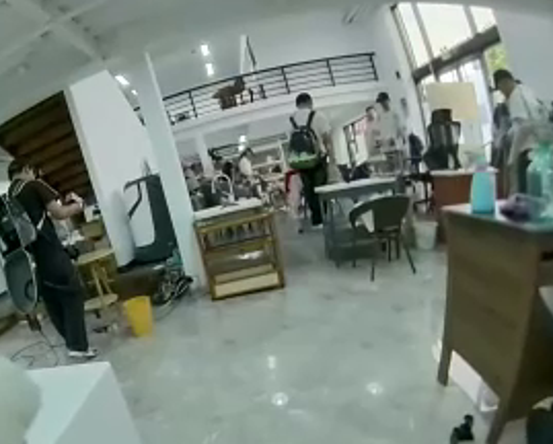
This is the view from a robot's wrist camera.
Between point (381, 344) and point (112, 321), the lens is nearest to point (381, 344).
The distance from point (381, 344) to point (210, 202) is 2.61m.
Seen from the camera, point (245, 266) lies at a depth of 3.05m.
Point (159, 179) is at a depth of 3.48m.
